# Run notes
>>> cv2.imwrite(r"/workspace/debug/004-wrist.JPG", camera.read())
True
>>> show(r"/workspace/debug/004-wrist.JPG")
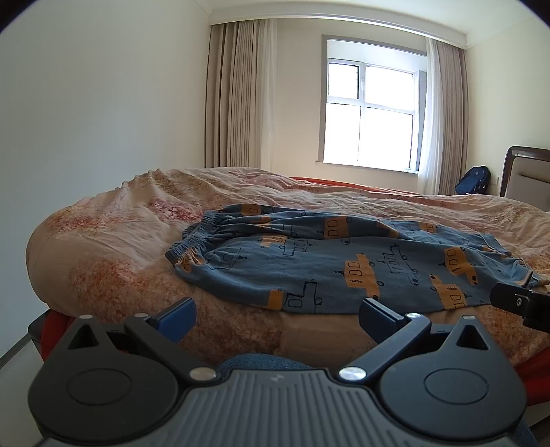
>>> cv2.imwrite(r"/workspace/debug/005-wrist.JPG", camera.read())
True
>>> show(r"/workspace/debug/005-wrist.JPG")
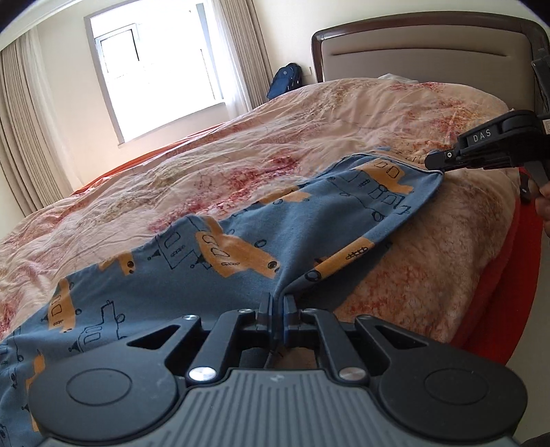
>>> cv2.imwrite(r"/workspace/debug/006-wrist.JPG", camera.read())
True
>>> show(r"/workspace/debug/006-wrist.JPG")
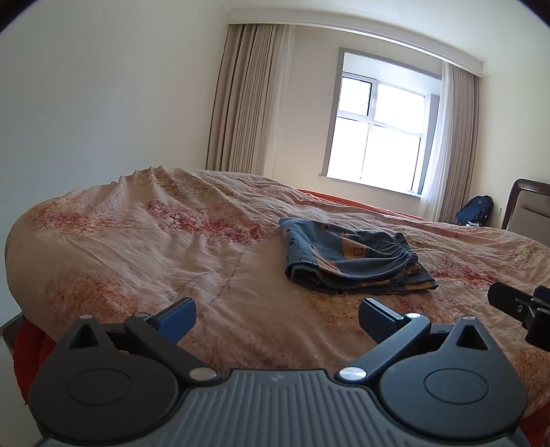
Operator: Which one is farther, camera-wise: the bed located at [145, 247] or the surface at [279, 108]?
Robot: Farther: the surface at [279, 108]
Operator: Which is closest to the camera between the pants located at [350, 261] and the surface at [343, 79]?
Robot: The pants located at [350, 261], it seems.
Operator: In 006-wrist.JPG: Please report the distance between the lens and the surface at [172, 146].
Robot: Close to 6.7 feet.
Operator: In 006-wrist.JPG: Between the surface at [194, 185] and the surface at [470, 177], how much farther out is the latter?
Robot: That's about 5.8 feet.
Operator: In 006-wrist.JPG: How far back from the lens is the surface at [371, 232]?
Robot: Approximately 1.4 feet.
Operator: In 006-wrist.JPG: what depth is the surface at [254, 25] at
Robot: That's 7.4 feet.
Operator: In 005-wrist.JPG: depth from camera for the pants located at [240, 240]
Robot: 0.7 feet.
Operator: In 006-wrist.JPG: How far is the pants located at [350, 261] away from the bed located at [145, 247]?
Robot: Roughly 0.9 feet.
